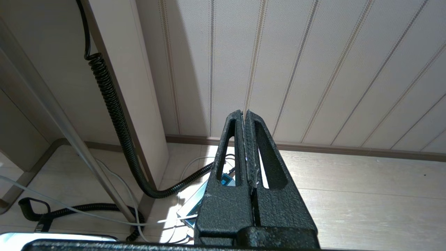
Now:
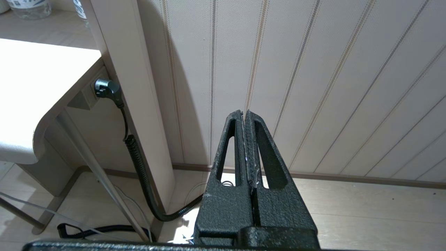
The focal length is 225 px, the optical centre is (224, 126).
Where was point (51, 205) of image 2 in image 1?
[20, 181]
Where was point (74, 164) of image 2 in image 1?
[50, 137]
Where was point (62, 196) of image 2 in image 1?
[34, 171]
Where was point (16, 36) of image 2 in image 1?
out of view
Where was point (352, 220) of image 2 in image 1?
[379, 198]
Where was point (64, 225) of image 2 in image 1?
[29, 200]
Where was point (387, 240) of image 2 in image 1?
[425, 221]
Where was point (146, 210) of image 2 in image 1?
[134, 187]
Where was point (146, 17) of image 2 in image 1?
out of view
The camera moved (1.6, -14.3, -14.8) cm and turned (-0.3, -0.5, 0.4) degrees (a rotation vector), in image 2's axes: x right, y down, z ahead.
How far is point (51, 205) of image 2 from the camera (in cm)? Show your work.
Same point in image 1: (20, 181)
Lens distortion: small
Without the rotation = (20, 181) rotated by (0.3, 0.5, -0.4) degrees = (24, 181)
Shift in x = 24 - 51 = -27 px
Pixels from centre = 24 - 224 = -200 px
Depth = (focal length * move right - pixels from centre * move ahead) / shift = (225 * 1.6 - (-200) * (-14.8)) / (-27) = (360 - 2960) / (-27) = -2600 / (-27) = 96.3 cm
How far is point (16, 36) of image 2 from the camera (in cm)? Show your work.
Same point in image 1: out of view, so can't triangulate
Depth by eye ≈ 45.6 cm
